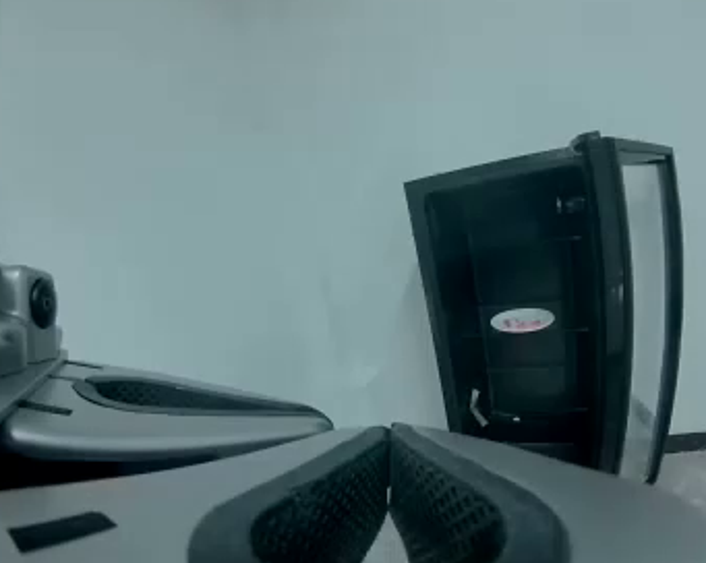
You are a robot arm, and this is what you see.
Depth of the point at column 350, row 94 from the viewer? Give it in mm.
Around 994 millimeters
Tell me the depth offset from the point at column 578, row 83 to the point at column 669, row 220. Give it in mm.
Around -102 millimeters
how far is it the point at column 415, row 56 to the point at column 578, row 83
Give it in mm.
Around 506 millimeters
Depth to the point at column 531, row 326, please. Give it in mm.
Around 662 millimeters
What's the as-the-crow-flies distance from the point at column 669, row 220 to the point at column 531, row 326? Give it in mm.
Around 449 millimeters
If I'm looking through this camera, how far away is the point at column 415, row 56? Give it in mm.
Around 850 millimeters
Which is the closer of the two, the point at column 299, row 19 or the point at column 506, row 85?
The point at column 506, row 85
